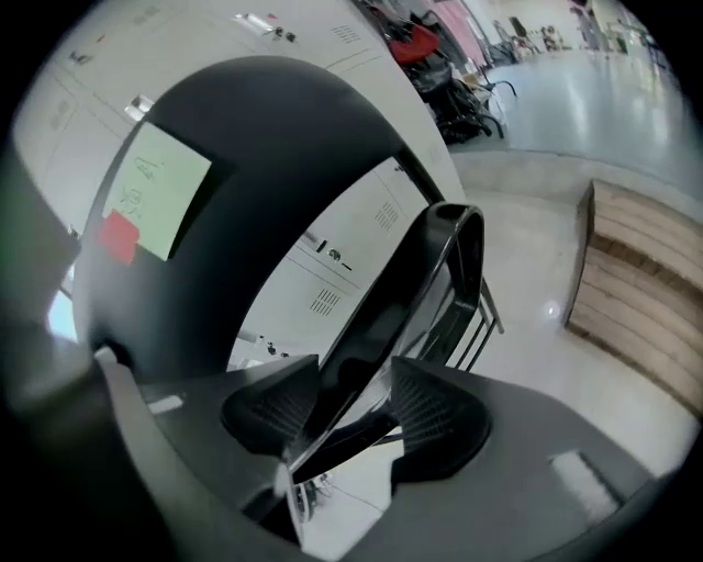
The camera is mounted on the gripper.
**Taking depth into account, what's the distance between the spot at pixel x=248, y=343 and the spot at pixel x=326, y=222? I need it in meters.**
~0.346 m.

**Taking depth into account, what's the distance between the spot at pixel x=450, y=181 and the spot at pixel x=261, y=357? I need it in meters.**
~0.842 m.

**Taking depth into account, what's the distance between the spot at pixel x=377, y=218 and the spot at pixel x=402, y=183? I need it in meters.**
~0.130 m.

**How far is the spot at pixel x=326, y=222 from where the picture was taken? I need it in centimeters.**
~35.4 cm.

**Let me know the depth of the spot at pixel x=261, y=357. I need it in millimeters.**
~381 mm.

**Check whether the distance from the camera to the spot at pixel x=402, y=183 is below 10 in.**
Nope.

